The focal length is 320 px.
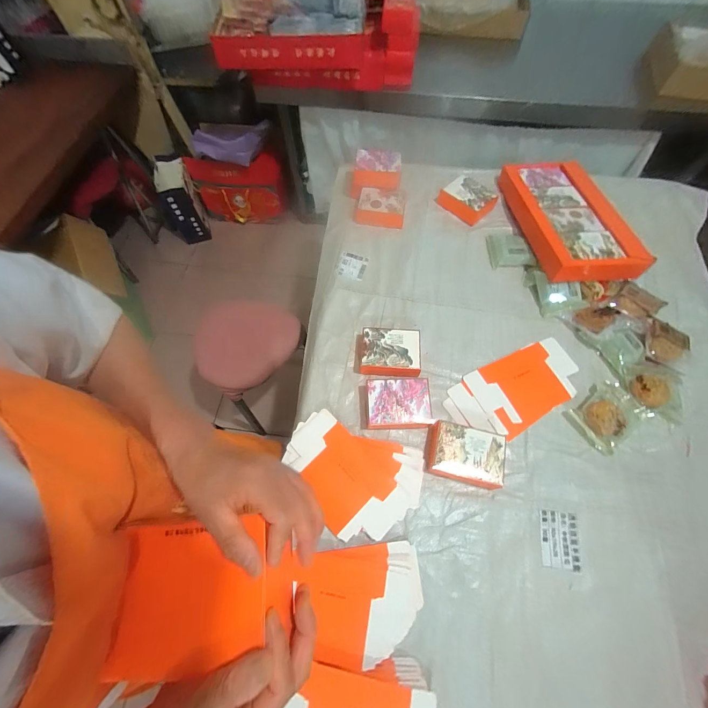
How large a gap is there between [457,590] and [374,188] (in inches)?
38.39

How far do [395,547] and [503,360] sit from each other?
1.517 ft

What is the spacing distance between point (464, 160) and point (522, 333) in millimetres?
1052

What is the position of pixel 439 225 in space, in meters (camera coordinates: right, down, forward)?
(0.247, -0.370, 0.931)

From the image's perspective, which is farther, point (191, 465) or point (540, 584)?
point (540, 584)

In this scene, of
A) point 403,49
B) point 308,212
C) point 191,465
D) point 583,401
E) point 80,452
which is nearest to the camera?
point 80,452

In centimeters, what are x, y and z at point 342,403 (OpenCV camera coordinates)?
(-2.5, 11.1, 70.2)

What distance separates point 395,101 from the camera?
125.7 centimetres

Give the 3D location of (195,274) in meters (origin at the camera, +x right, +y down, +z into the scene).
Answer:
(-0.888, -0.444, 1.799)

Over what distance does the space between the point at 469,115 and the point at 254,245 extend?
1.252 metres

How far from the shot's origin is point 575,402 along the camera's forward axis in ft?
2.294

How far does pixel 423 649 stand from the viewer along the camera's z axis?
1.708ft

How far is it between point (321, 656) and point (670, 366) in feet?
2.968

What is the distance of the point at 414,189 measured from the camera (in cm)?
102.2

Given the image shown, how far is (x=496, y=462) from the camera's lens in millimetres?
603

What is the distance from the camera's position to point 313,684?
19.23 inches

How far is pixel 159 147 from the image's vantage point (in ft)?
5.788

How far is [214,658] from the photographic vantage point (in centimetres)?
20.8

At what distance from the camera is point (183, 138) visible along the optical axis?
1764 mm

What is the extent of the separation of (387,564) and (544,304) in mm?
686

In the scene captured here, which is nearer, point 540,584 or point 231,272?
point 540,584

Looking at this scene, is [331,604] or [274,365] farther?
[274,365]

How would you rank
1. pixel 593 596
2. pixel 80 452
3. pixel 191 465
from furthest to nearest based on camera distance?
pixel 593 596 > pixel 191 465 > pixel 80 452
